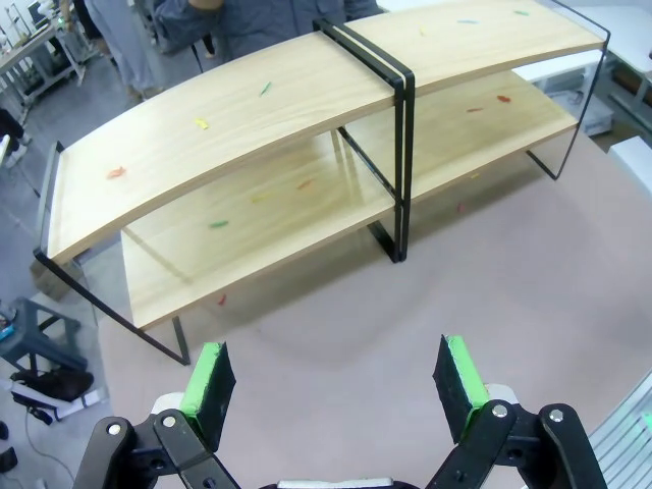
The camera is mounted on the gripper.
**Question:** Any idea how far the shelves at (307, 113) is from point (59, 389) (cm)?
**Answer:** approximately 176.4 cm

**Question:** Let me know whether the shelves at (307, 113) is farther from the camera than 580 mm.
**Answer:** nope

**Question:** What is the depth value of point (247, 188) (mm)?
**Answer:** approximately 553 mm

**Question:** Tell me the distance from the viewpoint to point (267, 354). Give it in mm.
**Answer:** approximately 575 mm

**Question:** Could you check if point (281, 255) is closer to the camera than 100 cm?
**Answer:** yep

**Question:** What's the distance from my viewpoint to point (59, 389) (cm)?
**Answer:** approximately 132.7 cm

